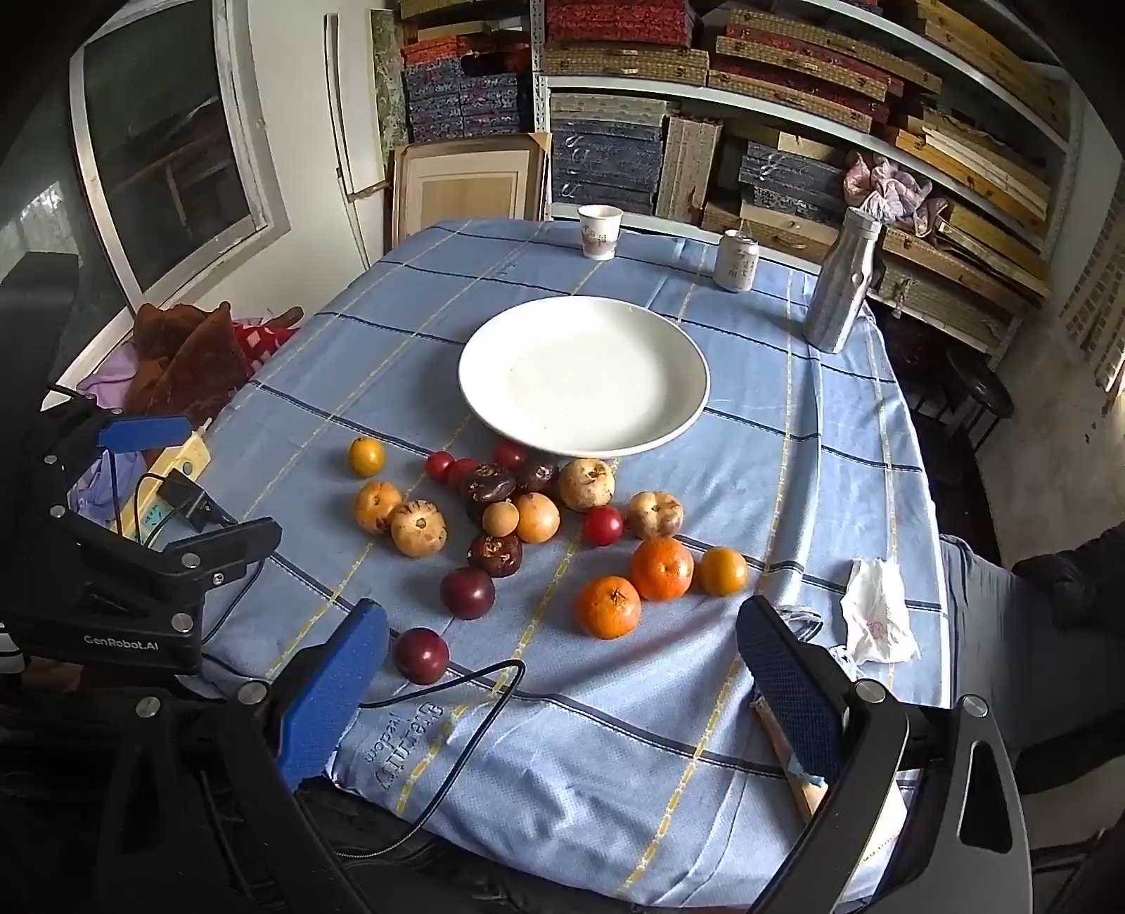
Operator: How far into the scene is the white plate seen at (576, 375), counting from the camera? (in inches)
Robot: 18.0 inches
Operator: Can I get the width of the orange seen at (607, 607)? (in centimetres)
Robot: 4.4 centimetres
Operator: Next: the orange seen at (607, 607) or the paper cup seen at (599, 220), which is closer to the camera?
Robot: the orange
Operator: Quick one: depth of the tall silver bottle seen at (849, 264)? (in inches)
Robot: 16.4 inches
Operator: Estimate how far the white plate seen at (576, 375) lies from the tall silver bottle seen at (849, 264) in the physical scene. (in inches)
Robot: 15.4 inches
